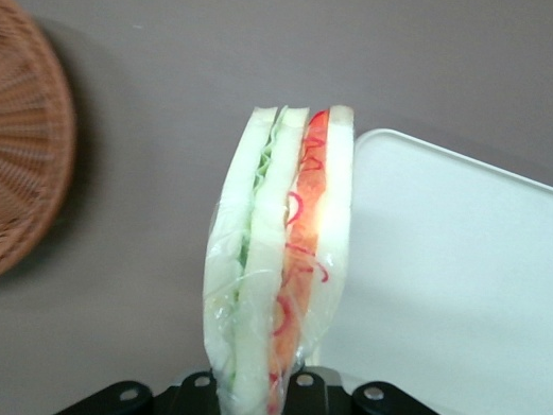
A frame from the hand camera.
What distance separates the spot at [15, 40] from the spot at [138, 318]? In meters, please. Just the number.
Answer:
0.289
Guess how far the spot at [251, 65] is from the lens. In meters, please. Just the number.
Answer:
0.408
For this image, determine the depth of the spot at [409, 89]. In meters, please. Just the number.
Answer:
0.397
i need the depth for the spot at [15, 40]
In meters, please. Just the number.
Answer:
0.395
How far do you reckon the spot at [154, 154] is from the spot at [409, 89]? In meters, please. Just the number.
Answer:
0.260
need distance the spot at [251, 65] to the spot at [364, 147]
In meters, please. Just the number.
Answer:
0.137
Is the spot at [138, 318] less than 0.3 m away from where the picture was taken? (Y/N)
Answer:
N
